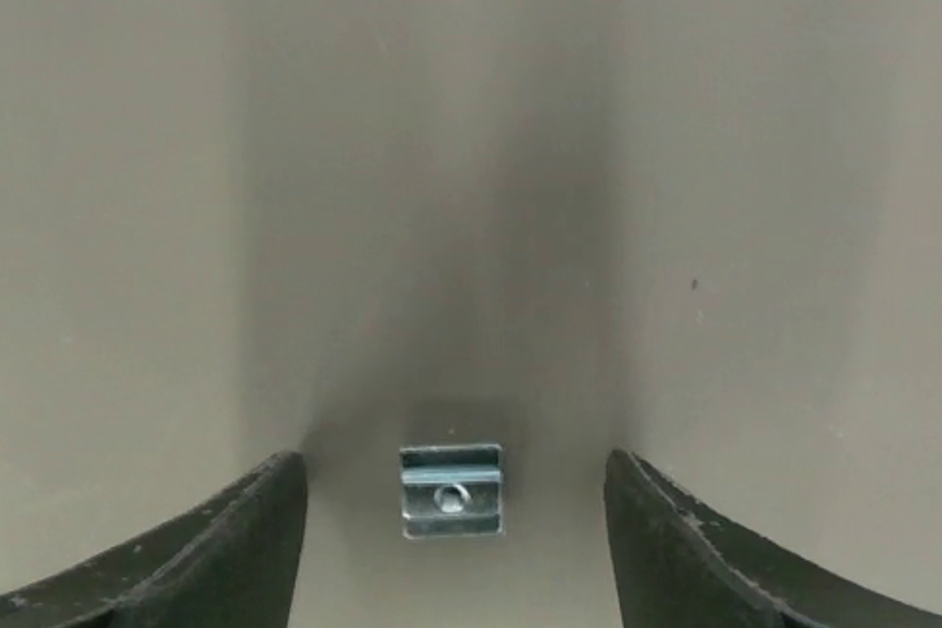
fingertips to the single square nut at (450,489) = 0.5 cm
